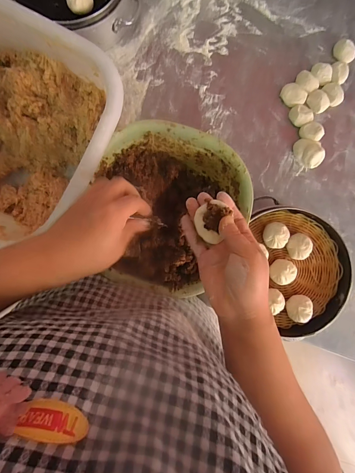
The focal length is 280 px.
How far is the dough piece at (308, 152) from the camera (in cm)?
48.3
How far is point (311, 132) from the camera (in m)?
0.48
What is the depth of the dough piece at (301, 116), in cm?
49.4
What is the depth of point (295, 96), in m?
0.49
